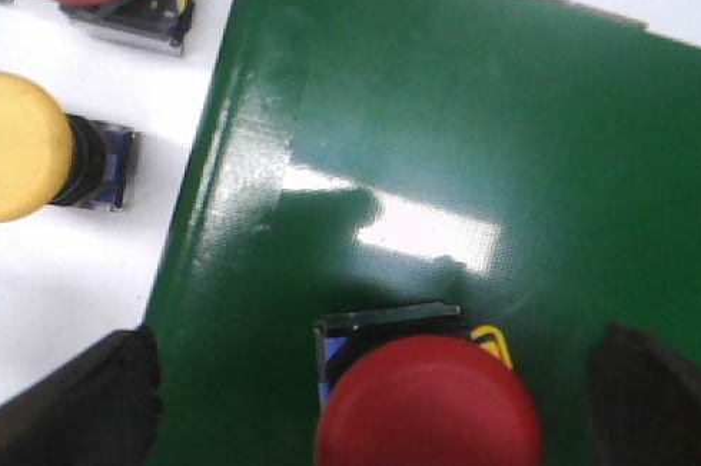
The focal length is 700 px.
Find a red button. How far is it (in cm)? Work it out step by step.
Pixel: (427, 446)
Opposite edges: (315, 451), (541, 451)
Size in the image = 541 − 315 = 226 px
True size ≈ 4.1 cm
Depth = focal length × true size / size in the image = 700 × 4.1 / 226 = 12.7 cm
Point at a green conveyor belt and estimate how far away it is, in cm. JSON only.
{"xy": [518, 175], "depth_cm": 19.2}
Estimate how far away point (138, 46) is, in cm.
24.6
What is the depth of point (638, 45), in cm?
19.3
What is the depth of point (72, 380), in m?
0.090
